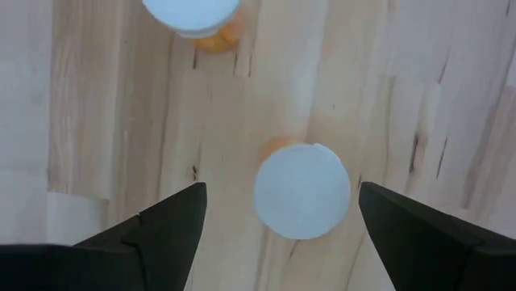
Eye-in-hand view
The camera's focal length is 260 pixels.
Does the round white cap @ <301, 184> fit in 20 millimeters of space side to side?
Nope
